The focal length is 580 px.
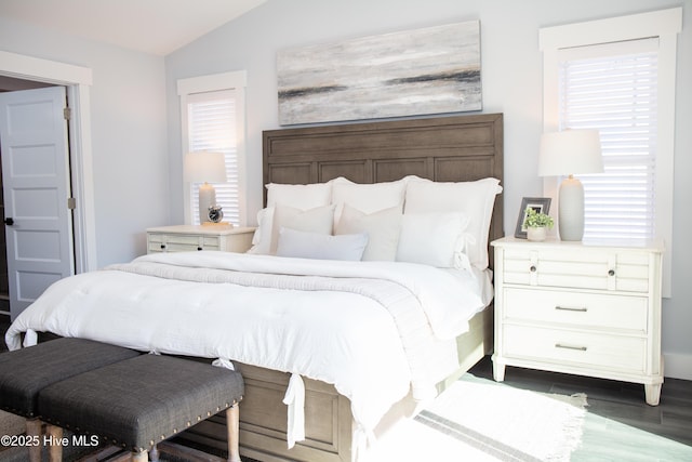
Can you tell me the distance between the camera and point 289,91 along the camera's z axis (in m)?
4.91

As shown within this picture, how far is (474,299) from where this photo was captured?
3301mm

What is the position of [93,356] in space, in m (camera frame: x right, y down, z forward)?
(-1.06, 0.53, 2.46)

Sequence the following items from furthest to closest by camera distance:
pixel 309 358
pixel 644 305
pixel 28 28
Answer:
pixel 28 28 > pixel 644 305 > pixel 309 358

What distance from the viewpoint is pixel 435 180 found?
4281mm

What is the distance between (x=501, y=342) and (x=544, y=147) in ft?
3.97

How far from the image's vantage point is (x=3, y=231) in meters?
6.71

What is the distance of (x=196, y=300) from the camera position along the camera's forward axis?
2658 mm

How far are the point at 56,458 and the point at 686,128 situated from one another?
12.1 ft

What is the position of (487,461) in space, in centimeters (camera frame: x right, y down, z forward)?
(60, 98, 248)

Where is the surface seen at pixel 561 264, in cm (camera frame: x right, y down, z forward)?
(123, 19, 333)

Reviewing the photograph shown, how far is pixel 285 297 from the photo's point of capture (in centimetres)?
255

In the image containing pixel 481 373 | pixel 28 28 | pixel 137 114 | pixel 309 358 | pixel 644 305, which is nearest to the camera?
pixel 309 358

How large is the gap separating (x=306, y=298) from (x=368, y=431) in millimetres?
625

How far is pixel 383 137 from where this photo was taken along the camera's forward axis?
446cm

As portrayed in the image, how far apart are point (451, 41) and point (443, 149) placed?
77cm

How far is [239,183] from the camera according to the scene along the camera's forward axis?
5223mm

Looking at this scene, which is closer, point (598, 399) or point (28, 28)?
point (598, 399)

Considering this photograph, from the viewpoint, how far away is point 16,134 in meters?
5.07

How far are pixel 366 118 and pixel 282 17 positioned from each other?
3.98 feet

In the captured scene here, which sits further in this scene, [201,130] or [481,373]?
[201,130]

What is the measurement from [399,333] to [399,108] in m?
2.37
